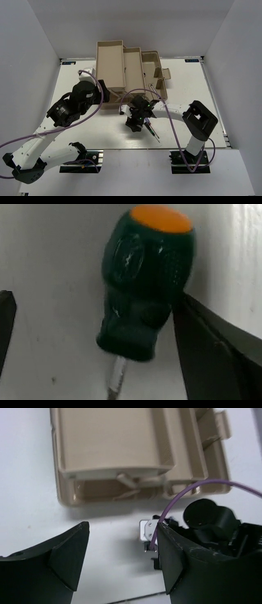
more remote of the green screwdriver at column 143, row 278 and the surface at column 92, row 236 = surface at column 92, row 236
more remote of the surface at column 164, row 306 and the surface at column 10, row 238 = surface at column 10, row 238
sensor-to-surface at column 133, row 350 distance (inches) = 6
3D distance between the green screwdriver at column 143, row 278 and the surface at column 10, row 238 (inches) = 3
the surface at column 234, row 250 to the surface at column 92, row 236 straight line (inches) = 2
